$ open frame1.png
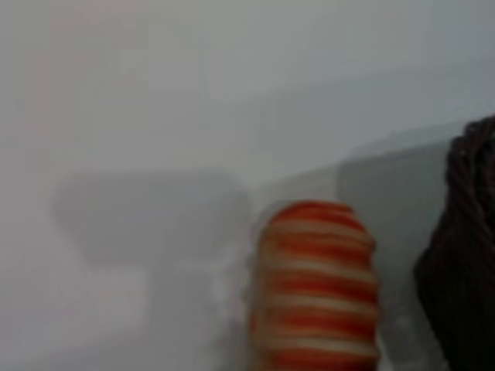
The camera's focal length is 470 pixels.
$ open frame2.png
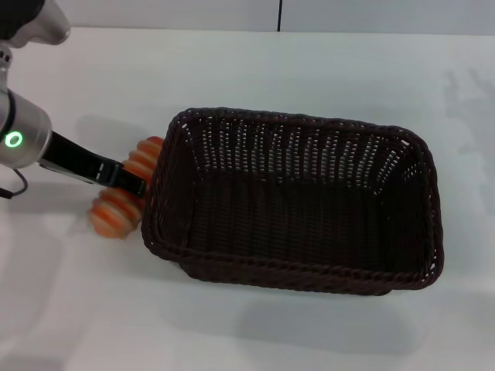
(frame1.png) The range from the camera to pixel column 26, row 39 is 0.30 meters.
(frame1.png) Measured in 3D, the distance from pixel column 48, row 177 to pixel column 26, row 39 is 0.10 meters.
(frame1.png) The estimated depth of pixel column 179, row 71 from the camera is 0.30 meters.
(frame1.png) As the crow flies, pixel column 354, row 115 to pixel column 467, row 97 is 0.09 meters.
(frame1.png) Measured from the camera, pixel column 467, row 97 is 0.33 meters away.
